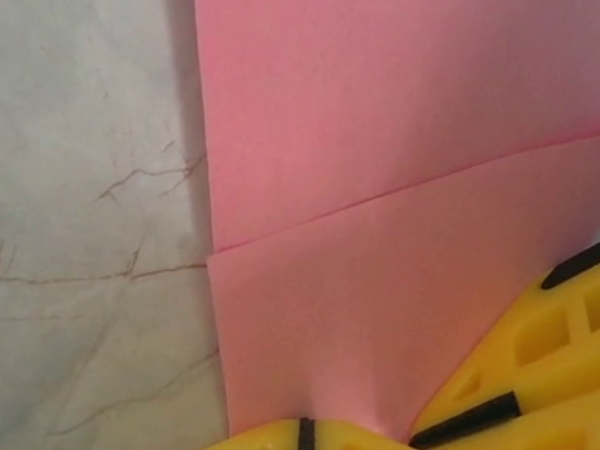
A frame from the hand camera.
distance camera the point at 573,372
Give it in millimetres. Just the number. 87
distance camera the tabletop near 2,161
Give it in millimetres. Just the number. 62
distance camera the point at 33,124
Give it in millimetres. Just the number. 63
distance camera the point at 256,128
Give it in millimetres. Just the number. 75
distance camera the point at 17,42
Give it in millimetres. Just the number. 60
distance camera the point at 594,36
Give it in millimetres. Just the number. 102
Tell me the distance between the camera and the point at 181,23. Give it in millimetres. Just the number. 68
